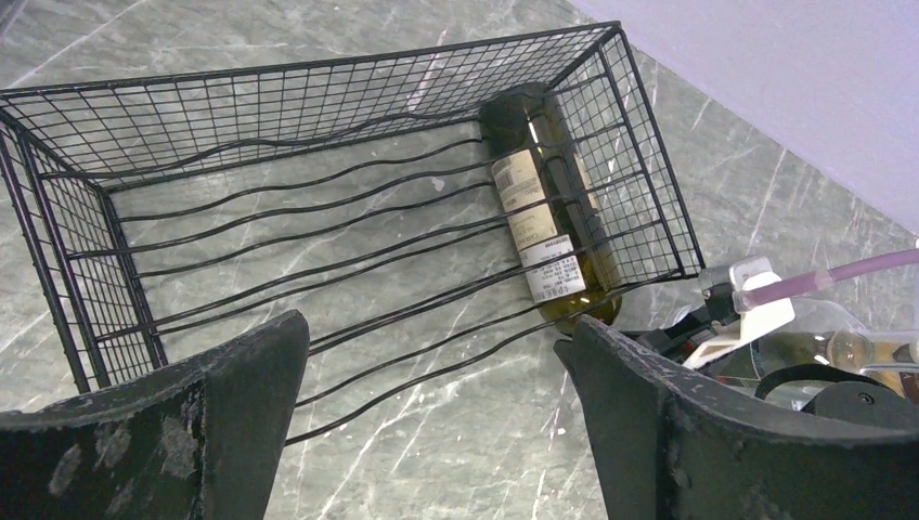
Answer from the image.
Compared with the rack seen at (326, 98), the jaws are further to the right in the image.
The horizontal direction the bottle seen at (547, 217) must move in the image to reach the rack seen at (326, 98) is left.
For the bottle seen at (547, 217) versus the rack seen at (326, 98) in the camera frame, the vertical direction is down.
